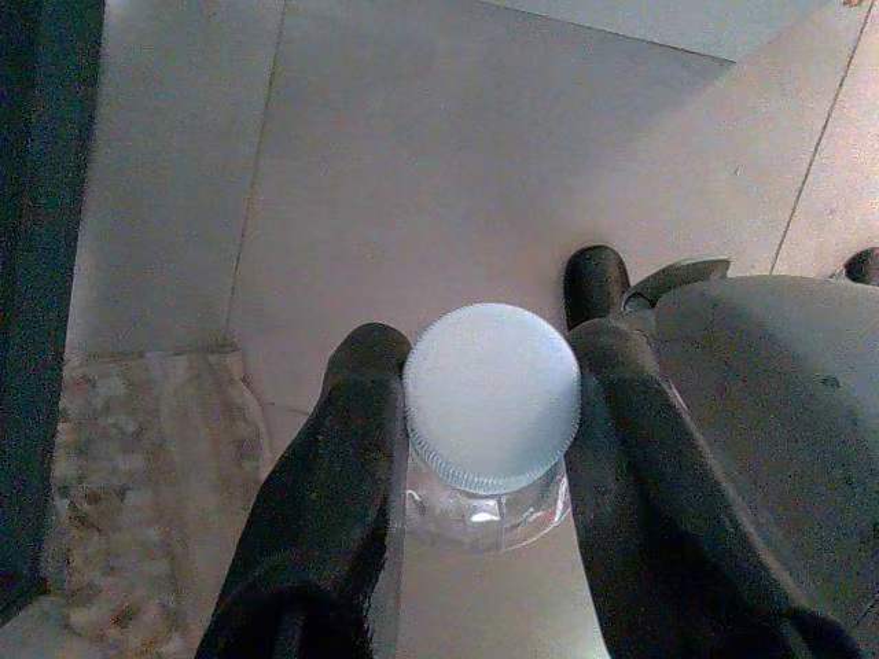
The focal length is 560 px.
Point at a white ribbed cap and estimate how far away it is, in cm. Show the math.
Location: (491, 398)
Endpoints: (491, 304), (491, 493)
Size in pixels = 493 − 304 = 189 px
Physical size ≈ 2.9 cm
Distance from the camera = focal length × physical size ÷ size in pixels = 560 × 2.9 ÷ 189 = 8.6 cm
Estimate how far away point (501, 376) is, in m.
0.084
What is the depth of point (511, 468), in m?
0.081
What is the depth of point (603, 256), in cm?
58.6
